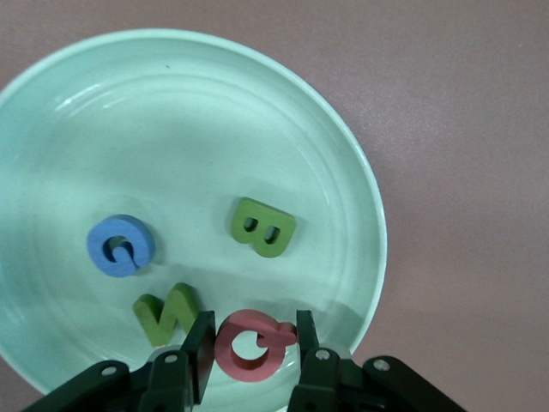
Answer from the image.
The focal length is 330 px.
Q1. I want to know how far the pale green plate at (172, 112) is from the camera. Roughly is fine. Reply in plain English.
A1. That's 16 cm.

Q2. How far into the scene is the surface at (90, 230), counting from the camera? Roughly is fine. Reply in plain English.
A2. I'd say 17 cm.

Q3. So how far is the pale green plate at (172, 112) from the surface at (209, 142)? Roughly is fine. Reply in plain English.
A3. approx 2 cm

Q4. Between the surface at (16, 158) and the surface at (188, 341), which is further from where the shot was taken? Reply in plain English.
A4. Probably the surface at (16, 158).

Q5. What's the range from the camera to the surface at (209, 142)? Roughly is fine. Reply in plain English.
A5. 16 cm.

